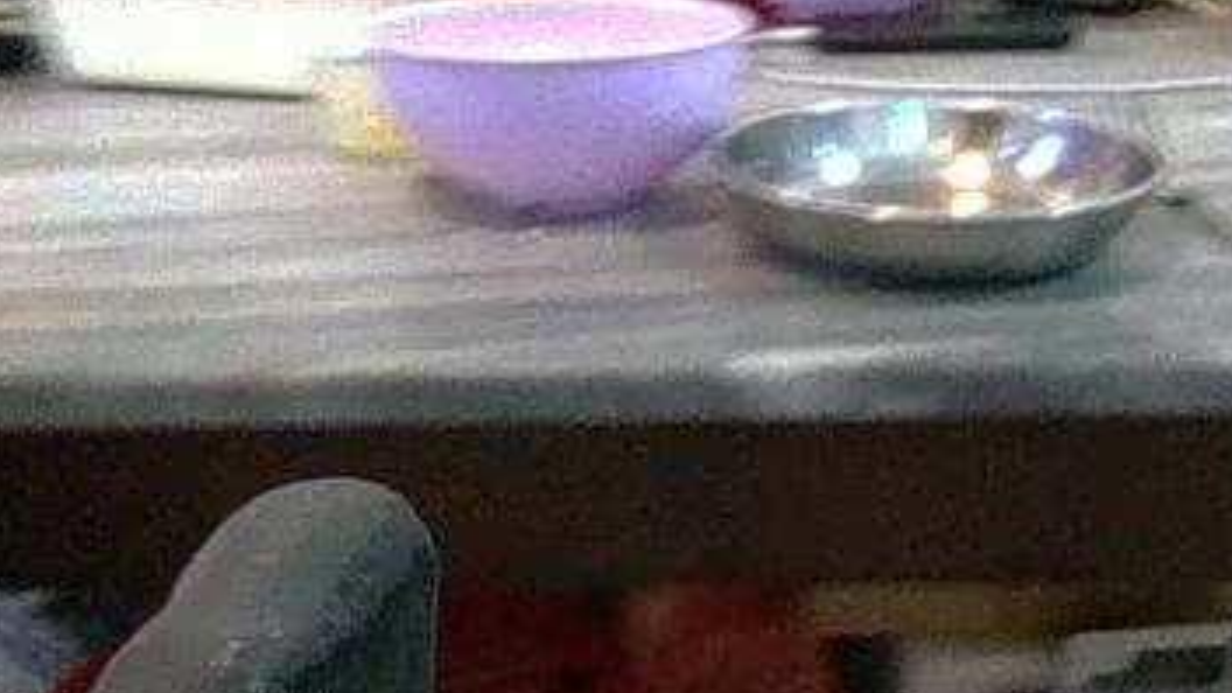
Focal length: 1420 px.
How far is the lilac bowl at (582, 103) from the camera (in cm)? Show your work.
Real span: about 12.2 cm
Edge pixels: (386, 103), (733, 103)
Apparent span = 733 - 386 = 347 px
Distance = focal length * real span / apparent span = 1420 * 12.2 / 347 = 49.9 cm
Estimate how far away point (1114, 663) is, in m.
0.979
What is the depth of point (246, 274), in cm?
46.0
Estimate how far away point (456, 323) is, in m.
0.423
